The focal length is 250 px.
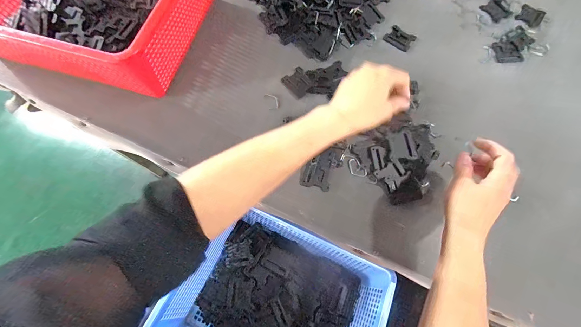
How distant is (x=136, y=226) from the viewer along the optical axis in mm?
202

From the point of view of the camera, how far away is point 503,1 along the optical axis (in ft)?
1.723

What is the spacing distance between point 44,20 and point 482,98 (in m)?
0.790

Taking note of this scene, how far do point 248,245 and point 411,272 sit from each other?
26.4 centimetres

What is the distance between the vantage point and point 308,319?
0.421m

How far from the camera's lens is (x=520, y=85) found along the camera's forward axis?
464 millimetres

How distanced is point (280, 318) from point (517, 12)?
2.438ft

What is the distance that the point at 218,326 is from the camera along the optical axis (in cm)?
42.1

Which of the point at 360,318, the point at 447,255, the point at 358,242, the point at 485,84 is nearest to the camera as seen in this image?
the point at 447,255

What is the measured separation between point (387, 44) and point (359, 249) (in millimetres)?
378

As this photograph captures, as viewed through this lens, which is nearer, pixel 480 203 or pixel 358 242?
pixel 480 203

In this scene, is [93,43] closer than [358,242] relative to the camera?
No

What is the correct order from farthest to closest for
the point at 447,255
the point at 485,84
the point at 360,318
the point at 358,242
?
the point at 485,84, the point at 360,318, the point at 358,242, the point at 447,255

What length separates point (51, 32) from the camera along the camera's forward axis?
43.3 centimetres

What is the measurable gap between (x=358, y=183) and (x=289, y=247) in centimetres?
17.5

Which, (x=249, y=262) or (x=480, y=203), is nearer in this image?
(x=480, y=203)

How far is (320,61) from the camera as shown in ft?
1.497

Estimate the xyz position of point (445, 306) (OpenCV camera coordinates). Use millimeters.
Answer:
(161, 148, 264)

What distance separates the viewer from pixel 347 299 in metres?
0.438

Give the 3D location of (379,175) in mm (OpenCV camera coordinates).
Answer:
(134, 19, 383)

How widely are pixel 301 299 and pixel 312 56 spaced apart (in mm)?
425

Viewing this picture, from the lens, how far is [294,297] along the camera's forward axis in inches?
16.97

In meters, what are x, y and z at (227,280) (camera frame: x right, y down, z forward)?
(-0.109, 0.203, 0.441)
